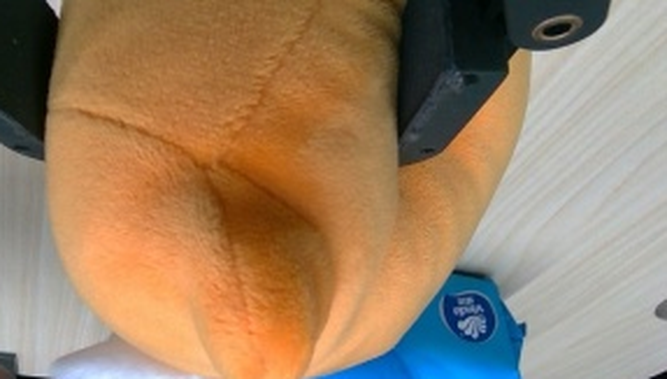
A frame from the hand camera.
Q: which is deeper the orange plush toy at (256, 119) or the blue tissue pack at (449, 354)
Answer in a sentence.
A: Of the orange plush toy at (256, 119) and the blue tissue pack at (449, 354), the one sitting further away is the blue tissue pack.
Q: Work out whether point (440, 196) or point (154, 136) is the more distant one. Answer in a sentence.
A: Between point (440, 196) and point (154, 136), the greater distance from the camera belongs to point (440, 196).
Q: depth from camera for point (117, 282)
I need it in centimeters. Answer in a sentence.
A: In camera coordinates, point (117, 282) has a depth of 6.8 centimetres.
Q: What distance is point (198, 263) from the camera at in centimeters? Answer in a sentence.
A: Judging by eye, point (198, 263) is 6.2 centimetres from the camera.
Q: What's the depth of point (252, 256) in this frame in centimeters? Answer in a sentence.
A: Relative to the camera, point (252, 256) sits at a depth of 6.1 centimetres.
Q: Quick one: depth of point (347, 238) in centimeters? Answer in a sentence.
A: Measured from the camera, point (347, 238) is 7.0 centimetres away.
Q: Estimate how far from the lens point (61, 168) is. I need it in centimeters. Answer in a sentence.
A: Point (61, 168) appears at a camera distance of 6.8 centimetres.
